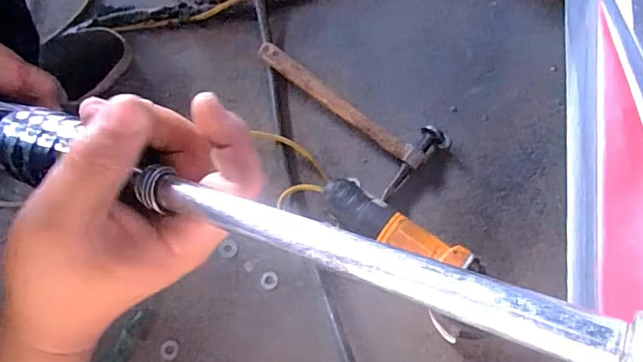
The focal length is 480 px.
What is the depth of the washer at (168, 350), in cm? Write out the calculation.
Opposite edges: (169, 339), (169, 361)
Physical span ≈ 2.9 cm
Apparent span = 361 - 339 = 22 px
Depth = focal length · physical span / apparent span = 480 · 2.9 / 22 = 63.3 cm
